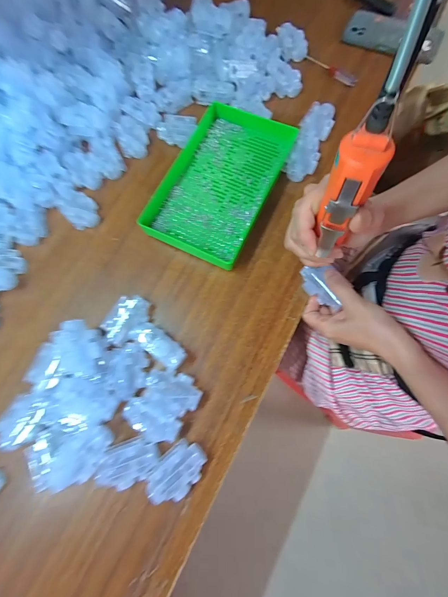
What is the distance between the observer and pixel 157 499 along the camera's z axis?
317mm

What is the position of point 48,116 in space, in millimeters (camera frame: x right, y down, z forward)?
(-280, -289, 423)

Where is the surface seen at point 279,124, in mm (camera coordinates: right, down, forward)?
(84, -266, 415)

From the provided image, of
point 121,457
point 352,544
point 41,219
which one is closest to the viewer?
point 121,457

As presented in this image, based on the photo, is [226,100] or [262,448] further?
[262,448]

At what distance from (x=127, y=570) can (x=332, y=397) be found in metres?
0.345

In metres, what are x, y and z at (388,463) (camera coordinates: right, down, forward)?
(0.591, 0.594, 1.042)

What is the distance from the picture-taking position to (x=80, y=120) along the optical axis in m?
0.412

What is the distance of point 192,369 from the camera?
1.230 ft

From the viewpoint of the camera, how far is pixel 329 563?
0.937 m

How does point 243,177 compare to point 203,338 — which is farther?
point 243,177

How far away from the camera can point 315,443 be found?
100.3 centimetres

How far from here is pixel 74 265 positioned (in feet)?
1.362

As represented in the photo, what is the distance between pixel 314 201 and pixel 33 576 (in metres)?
0.505

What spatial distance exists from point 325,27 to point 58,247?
643 millimetres

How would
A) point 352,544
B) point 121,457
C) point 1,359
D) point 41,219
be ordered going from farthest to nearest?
point 352,544 > point 41,219 > point 1,359 > point 121,457

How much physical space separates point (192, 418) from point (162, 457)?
54 mm

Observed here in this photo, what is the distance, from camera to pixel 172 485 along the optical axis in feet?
1.037

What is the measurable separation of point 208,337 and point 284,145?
1.063ft

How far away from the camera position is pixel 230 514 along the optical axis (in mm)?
888

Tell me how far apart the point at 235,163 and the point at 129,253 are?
8.62 inches

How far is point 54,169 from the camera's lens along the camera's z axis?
0.411 metres
